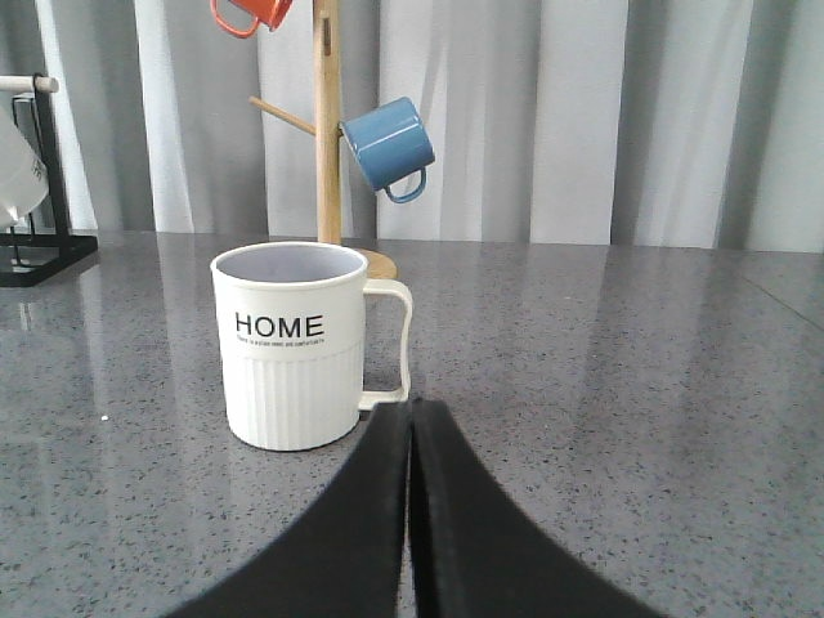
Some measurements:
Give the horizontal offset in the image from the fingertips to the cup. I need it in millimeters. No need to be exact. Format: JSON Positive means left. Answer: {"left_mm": 57}
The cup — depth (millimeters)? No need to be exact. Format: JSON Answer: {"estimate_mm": 301}
